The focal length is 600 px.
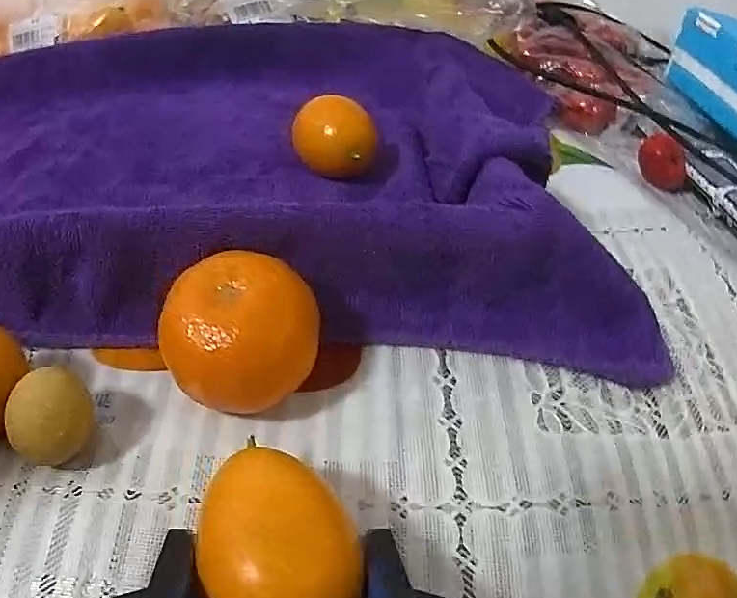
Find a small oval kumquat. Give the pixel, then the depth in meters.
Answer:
[280,549], 0.095 meters

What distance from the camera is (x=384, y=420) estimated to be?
0.493 ft

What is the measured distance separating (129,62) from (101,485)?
0.861 ft

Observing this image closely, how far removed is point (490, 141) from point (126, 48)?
0.743ft

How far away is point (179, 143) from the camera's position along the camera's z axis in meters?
0.26

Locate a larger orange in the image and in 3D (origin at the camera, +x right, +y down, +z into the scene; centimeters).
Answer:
[239,332], at (-2.9, 0.7, 13.3)

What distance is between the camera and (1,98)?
0.970ft

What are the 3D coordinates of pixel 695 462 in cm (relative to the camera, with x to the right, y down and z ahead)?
(9.4, 4.1, 14.6)

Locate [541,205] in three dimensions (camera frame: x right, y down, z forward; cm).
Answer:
(4.8, -2.6, 15.7)

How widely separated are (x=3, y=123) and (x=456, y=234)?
278 millimetres

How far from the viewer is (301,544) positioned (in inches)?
3.79

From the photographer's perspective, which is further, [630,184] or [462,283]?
[630,184]

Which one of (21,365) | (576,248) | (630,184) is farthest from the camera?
(630,184)

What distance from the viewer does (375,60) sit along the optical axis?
303mm

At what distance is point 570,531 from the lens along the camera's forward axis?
128 millimetres

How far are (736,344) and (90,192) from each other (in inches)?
9.96

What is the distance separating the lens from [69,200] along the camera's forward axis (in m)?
0.22

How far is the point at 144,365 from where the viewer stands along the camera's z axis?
15.9 centimetres

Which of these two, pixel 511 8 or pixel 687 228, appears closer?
pixel 687 228
